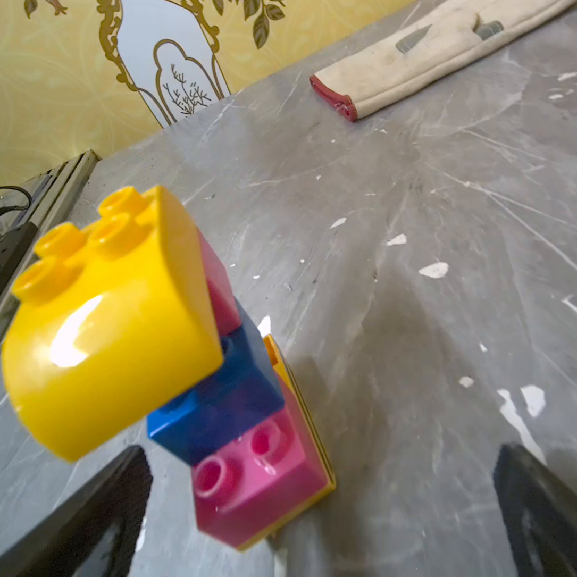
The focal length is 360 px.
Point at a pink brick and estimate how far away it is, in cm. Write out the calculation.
Pixel: (263, 474)
Opposite edges: (229, 443), (294, 507)
Size in the image = √((294 - 229)² + (507 - 443)²) = 91 px
Physical size ≈ 2.4 cm
Distance from the camera = focal length · physical size / size in the image = 360 · 2.4 / 91 = 9.5 cm
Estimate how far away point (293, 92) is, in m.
0.372
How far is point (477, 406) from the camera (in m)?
0.114
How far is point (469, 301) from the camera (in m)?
0.141
